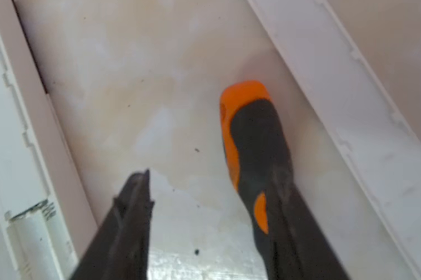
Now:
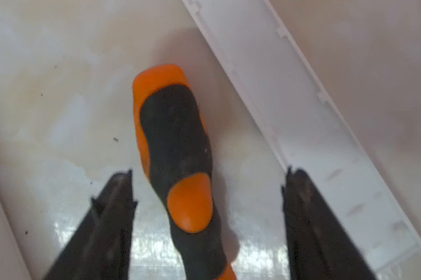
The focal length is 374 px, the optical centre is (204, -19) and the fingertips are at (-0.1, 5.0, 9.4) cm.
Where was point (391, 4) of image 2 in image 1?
out of view
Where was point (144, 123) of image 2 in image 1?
[234, 135]
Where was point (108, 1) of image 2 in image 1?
[191, 22]
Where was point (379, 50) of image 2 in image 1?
out of view
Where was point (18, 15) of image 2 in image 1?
[109, 33]
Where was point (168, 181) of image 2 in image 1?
[254, 192]
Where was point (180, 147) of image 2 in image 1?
[267, 159]
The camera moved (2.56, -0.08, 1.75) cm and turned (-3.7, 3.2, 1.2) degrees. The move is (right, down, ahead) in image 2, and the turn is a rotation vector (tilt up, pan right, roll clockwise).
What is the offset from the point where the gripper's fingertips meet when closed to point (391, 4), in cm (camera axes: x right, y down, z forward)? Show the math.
In image 1: out of view, so can't triangulate
Estimated depth ≈ 14.5 cm
Right of the camera = (x - centre x) · depth / focal length = (391 - 204) · 14.5 / 374 = 7.2 cm
Down from the camera = (y - centre y) · depth / focal length = (4 - (-19)) · 14.5 / 374 = 0.9 cm
From the fingertips = (right, down, depth) - fingertips = (7.2, 0.9, 14.5) - (-0.1, 5.0, 9.4) = (7.3, -4.1, 5.1) cm
Between the fingers? no
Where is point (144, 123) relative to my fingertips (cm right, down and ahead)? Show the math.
In image 1: (234, 135)
Lens distortion: small
Without the rotation = (234, 135) rotated by (3.7, -3.2, -1.2) degrees = (215, 107)
Disparity in x = 215 - 144 = 71 px
Pixels from centre = 215 - 204 = 11 px
Depth = (focal length · move right - pixels from centre · move ahead) / disparity = (374 · 2.56 - 11 · 1.75) / 71 = (957.44 - 19.25) / 71 = 938.19 / 71 = 13.2 cm
Right of the camera ≈ -2.1 cm
Down from the camera ≈ 4.7 cm
From the fingertips = (right, down, depth) - fingertips = (-2.1, 4.7, 13.2) - (-0.1, 5.0, 9.4) = (-2.0, -0.3, 3.8) cm
Between the fingers? no
